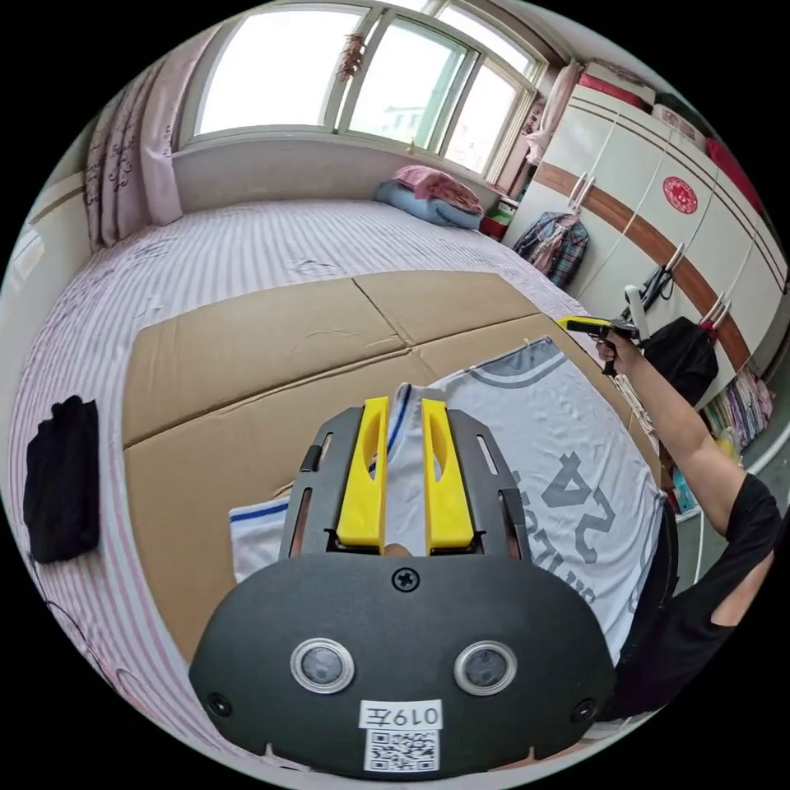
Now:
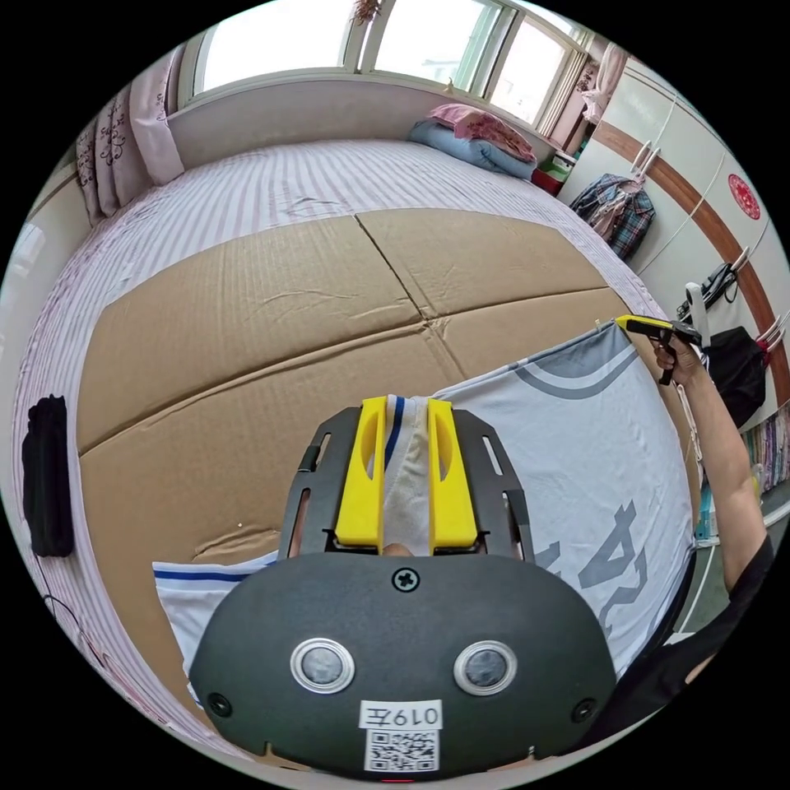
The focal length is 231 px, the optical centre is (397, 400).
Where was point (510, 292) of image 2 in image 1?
[462, 326]
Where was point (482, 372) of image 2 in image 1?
[448, 374]
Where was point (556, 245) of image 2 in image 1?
[497, 287]
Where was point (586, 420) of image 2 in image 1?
[524, 400]
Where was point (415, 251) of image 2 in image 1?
[396, 303]
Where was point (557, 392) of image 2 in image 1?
[500, 384]
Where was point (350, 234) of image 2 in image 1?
[349, 291]
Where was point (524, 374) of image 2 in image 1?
[475, 374]
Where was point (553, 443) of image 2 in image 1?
[501, 412]
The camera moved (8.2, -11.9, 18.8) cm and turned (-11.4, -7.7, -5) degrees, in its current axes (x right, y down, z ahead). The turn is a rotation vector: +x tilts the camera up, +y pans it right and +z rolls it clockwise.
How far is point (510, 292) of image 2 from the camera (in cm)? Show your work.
Same point in image 1: (462, 326)
Lens distortion: too large to triangulate
Depth by eye ≈ 45.7 cm
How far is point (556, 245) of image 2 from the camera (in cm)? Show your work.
Same point in image 1: (497, 287)
Lens distortion: too large to triangulate
Depth by eye ≈ 67.1 cm
